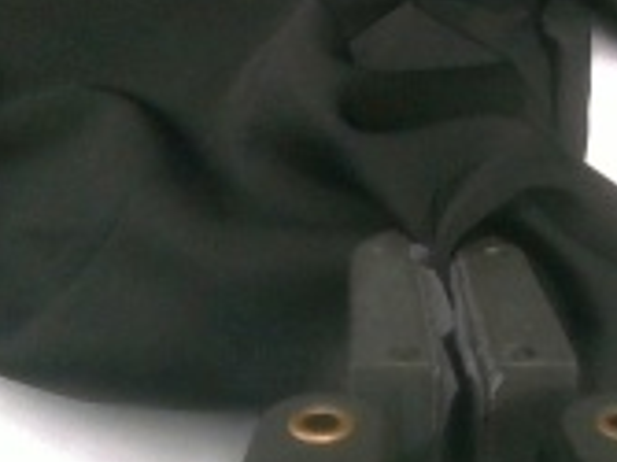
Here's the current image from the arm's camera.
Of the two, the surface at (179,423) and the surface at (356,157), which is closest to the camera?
the surface at (179,423)

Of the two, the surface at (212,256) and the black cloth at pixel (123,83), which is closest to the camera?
the surface at (212,256)

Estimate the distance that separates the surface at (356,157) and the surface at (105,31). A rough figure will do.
0.07 m

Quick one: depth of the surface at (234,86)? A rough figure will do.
0.18 m

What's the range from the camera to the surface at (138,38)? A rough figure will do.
0.19 m

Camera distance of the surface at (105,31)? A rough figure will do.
0.19 m

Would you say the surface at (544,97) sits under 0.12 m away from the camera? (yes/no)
no

